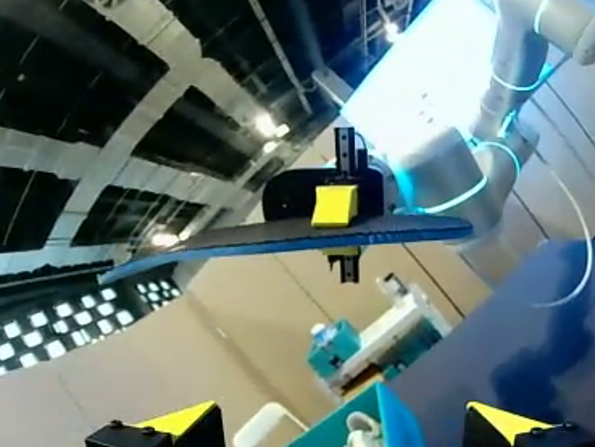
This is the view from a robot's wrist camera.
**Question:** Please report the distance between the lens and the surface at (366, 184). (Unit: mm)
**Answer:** About 291 mm.

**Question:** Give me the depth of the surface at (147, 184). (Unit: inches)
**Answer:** About 204.7 in.

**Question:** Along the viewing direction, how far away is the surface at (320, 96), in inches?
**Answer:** About 251.7 in.

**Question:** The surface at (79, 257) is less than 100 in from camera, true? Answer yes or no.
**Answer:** No.

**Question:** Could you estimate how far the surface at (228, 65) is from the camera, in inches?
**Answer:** About 177.1 in.

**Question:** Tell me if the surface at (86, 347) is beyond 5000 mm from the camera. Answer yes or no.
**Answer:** No.

